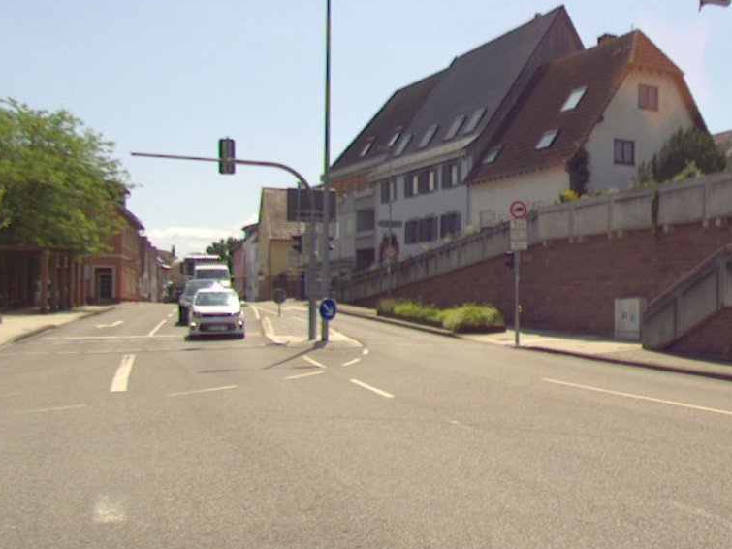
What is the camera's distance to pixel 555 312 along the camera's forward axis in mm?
35503

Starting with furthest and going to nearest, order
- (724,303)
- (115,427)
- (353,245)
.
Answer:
1. (353,245)
2. (724,303)
3. (115,427)

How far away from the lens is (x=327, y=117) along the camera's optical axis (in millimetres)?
27366

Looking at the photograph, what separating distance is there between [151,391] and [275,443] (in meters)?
7.21

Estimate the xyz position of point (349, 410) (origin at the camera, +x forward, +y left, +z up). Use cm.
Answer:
(1344, 18, -181)

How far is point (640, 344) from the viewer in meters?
29.6

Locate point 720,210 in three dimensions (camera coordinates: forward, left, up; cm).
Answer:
(2593, -991, 177)

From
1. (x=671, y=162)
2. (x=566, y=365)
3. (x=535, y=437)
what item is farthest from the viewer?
(x=671, y=162)

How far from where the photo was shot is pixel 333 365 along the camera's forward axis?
2193 cm

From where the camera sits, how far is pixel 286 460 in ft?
31.1

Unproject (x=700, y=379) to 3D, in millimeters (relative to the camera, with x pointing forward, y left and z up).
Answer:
(19617, -7088, -2168)

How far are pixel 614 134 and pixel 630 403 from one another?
32.6m

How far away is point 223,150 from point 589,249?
41.5 ft

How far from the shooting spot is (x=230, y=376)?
1969 centimetres

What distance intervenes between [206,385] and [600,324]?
59.4ft

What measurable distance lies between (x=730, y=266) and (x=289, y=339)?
49.4 feet

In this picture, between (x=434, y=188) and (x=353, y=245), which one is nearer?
(x=434, y=188)

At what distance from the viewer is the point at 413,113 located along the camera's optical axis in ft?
225

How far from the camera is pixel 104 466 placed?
9.59 m

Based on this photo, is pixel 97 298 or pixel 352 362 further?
pixel 97 298

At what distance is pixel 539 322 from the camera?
1438 inches

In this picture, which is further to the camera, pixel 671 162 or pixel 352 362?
pixel 671 162

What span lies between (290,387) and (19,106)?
38650 mm
